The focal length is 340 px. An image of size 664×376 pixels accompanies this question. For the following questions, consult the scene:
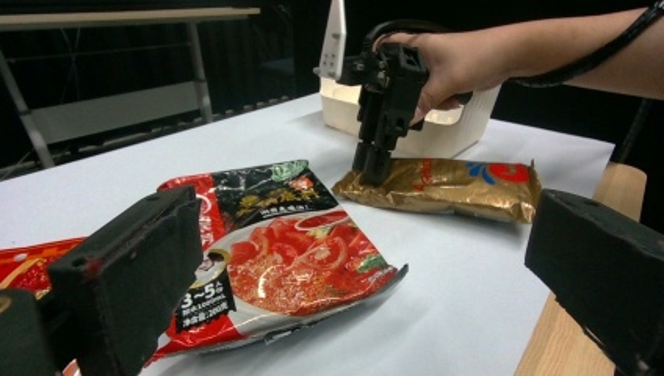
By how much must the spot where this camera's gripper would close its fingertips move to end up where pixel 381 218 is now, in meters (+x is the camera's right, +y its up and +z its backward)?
(0.037, -0.021, -0.211)

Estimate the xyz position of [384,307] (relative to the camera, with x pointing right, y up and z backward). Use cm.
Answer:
(3.6, -8.2, -23.3)

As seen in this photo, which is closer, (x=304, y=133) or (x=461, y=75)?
(x=461, y=75)

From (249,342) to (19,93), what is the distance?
5.415ft

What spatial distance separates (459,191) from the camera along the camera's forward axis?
316 millimetres

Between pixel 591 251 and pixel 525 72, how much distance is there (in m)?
0.293

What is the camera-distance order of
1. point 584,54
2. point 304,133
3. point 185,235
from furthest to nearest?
point 304,133 → point 584,54 → point 185,235

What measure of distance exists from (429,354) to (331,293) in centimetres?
7.0

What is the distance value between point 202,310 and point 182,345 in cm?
2.2

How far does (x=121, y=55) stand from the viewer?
1.741 m

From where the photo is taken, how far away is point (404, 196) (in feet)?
1.071

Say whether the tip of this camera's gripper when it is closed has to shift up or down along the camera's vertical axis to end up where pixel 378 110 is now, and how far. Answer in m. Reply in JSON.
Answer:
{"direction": "up", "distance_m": 0.089}

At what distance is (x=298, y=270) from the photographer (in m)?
0.212

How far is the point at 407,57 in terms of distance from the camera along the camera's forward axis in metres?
0.300

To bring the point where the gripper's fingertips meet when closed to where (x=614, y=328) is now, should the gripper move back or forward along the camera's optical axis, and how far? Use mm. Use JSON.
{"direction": "back", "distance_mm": 47}

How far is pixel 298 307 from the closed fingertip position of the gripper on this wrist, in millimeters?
103

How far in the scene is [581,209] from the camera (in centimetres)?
7.7

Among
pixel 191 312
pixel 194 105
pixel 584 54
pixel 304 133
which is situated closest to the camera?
pixel 191 312

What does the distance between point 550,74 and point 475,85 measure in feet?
0.213

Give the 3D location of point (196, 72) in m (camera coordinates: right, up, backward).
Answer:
(-0.703, 0.599, -1.754)

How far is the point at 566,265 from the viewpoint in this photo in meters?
0.078

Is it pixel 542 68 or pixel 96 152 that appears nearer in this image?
pixel 542 68

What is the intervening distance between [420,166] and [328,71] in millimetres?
134

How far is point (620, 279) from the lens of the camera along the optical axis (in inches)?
2.55

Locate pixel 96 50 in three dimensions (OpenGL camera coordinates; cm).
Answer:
(-115.8, 67.6, -165.4)

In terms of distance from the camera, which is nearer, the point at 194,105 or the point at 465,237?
the point at 465,237

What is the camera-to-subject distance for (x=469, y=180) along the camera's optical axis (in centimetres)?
32.5
